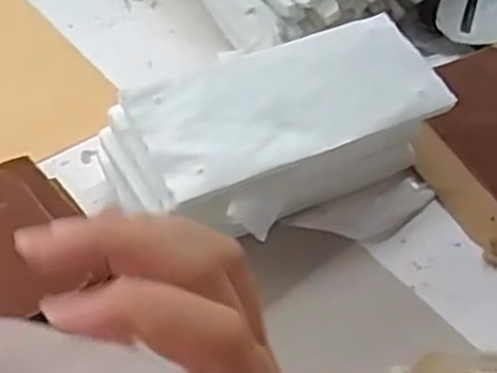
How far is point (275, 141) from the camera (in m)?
0.575
